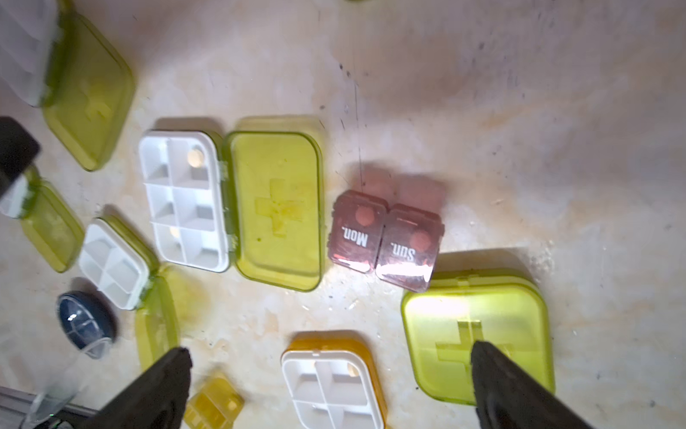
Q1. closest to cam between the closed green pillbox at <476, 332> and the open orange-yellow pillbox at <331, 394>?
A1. the closed green pillbox

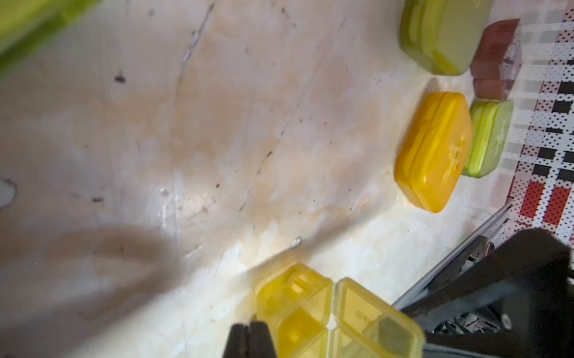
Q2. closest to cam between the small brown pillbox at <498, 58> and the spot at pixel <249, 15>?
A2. the spot at pixel <249, 15>

